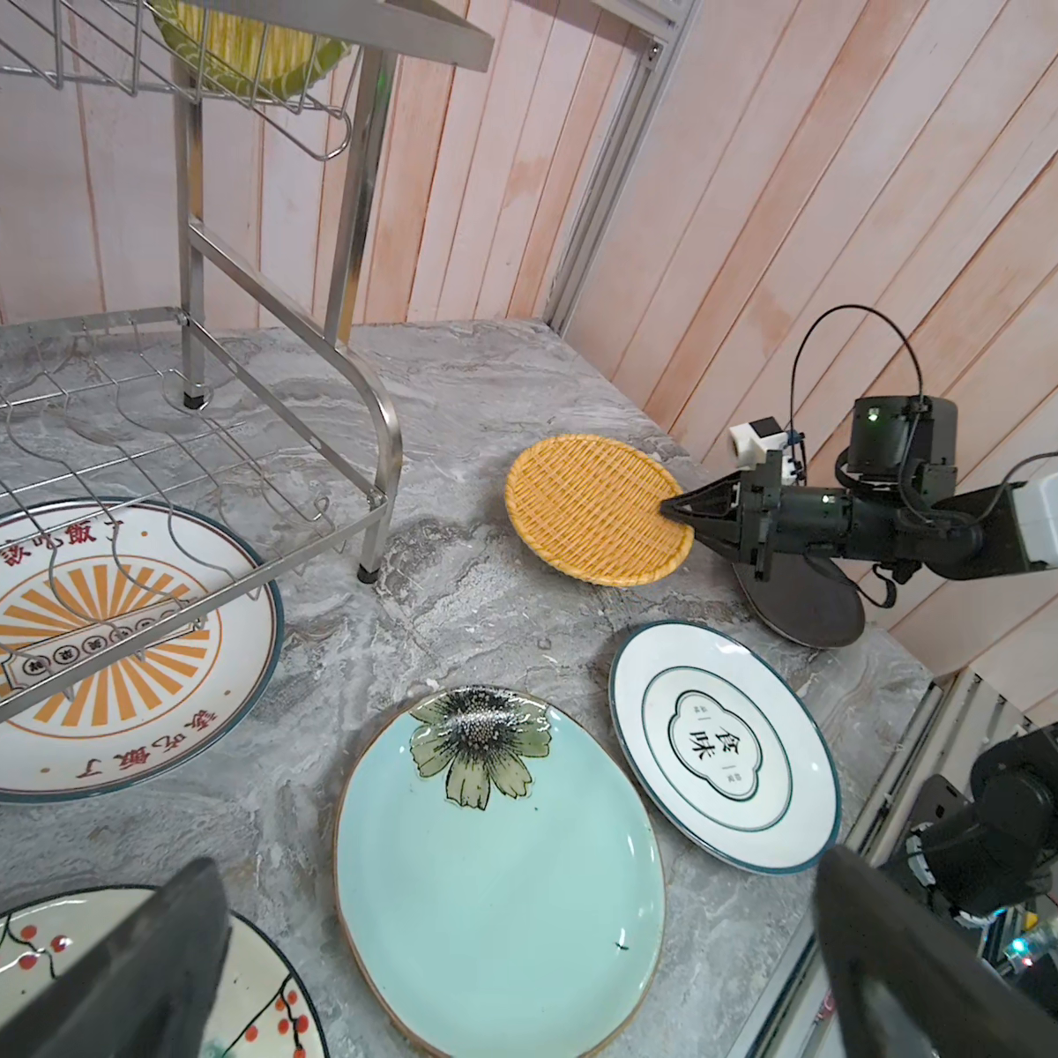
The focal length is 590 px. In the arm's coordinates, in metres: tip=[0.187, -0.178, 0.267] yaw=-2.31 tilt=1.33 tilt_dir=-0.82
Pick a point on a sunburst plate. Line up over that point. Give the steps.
Sunburst plate: at (220, 677)
Where the gripper would land: below the picture
Offset right in the picture ≈ -0.111 m
Offset up in the picture ≈ 0.184 m
Picture right, in the arm's axes = (cos(yaw), sin(yaw)) = (cos(-2.31), sin(-2.31)) = (-0.674, -0.739)
Picture up, in the arm's axes = (-sin(yaw), cos(yaw)) = (0.739, -0.674)
Move = offset right × picture right + offset up × picture up = -0.111 × (-0.674, -0.739) + 0.184 × (0.739, -0.674) = (0.211, -0.042) m
Goal = tip + move = (0.187, -0.178) + (0.211, -0.042) = (0.398, -0.220) m
Distance to move = √(0.211² + (-0.042)²) = 0.215 m
Lined up before the move (within 0.02 m)? 0.215 ≥ 0.02, so no
